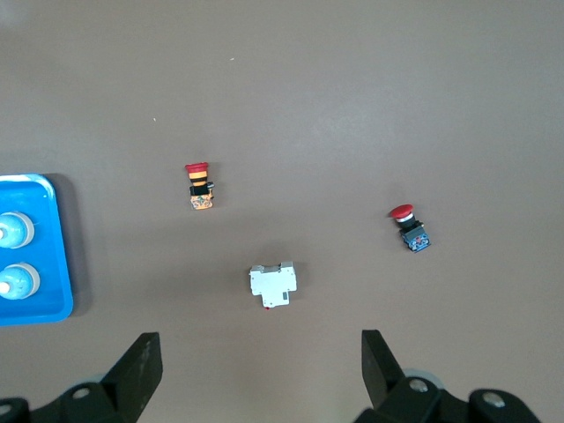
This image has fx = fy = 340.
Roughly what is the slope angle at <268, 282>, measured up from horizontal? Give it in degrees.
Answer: 1
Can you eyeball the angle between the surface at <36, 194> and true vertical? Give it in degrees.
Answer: 89
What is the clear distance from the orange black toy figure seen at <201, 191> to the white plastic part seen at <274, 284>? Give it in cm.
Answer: 12.5
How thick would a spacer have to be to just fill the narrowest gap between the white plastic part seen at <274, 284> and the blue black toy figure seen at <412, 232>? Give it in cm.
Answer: 18.7
